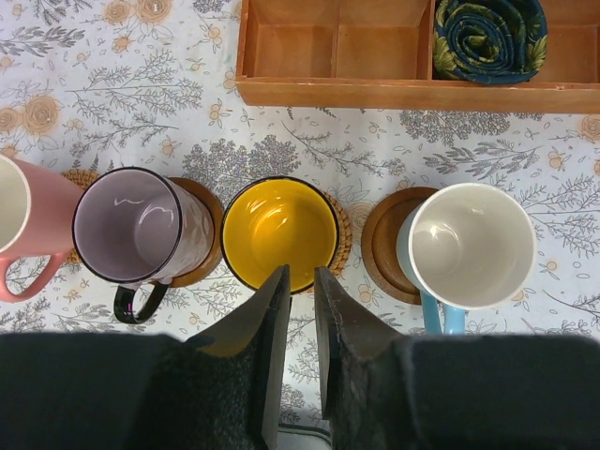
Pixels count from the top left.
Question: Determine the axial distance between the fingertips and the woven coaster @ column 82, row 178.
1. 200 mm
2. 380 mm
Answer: 1

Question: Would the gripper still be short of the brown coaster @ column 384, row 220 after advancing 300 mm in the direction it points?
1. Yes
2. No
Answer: 2

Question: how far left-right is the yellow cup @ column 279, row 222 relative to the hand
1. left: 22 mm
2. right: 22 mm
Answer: 1

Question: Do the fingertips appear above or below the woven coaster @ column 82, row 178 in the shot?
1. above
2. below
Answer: 2

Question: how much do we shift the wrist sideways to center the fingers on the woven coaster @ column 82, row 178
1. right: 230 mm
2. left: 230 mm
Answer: 2

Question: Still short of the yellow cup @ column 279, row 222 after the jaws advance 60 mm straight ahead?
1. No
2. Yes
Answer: 2

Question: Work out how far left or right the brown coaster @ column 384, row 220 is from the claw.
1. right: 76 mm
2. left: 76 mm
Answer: 1

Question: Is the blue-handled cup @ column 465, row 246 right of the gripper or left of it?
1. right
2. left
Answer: 1

